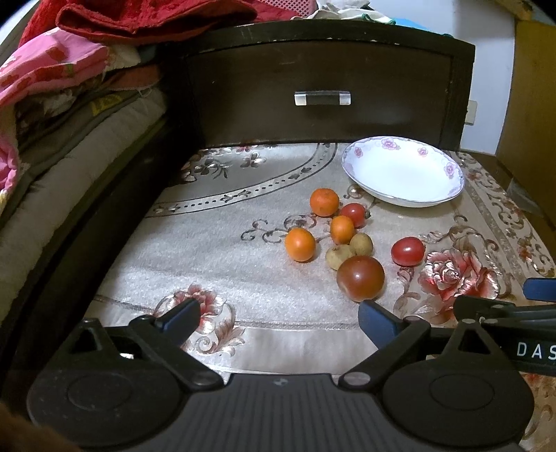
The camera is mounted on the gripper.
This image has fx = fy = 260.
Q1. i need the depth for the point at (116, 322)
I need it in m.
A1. About 0.217 m

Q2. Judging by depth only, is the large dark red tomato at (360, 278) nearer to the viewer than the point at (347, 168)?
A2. Yes

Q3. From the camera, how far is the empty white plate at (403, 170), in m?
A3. About 0.353 m

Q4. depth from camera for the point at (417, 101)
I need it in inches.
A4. About 13.8 in

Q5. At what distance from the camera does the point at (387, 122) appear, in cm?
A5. About 38.9 cm

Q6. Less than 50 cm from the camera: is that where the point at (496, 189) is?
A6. Yes

